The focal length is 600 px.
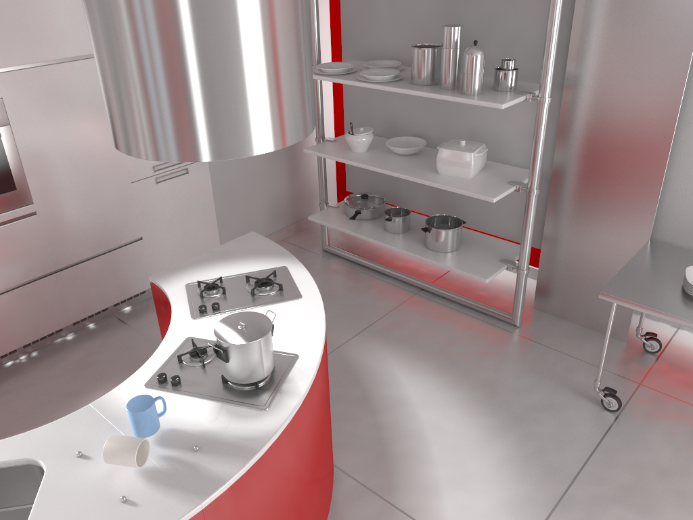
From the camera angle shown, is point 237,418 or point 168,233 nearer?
point 237,418

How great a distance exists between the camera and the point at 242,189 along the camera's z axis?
4.53 meters

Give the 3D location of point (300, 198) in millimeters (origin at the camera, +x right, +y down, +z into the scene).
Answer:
(-389, -514, 5033)

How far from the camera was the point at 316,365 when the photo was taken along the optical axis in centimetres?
209

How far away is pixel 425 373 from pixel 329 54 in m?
2.73

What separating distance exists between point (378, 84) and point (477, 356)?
170 centimetres

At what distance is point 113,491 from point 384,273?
2.97m

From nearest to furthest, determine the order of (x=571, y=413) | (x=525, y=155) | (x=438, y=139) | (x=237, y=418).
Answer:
(x=237, y=418) < (x=571, y=413) < (x=525, y=155) < (x=438, y=139)

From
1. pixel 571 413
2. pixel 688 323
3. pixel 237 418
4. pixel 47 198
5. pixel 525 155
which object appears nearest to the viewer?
pixel 237 418

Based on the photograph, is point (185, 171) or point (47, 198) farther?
point (185, 171)

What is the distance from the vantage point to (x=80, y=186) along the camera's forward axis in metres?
3.57

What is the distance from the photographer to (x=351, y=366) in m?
3.48

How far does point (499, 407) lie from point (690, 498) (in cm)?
92

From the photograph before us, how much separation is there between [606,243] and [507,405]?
3.68 feet

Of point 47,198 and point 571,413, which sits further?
point 47,198

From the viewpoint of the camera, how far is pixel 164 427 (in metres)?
1.85

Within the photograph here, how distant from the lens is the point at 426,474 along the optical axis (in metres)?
2.77

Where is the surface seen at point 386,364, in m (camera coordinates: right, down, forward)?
(0.23, 0.61, 3.49)

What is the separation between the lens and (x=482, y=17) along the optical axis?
3526 millimetres

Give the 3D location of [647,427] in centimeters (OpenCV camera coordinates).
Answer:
(150, 83, 299)

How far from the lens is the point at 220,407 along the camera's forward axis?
1.92 m

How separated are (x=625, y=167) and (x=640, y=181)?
105 millimetres

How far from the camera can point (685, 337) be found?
364 centimetres
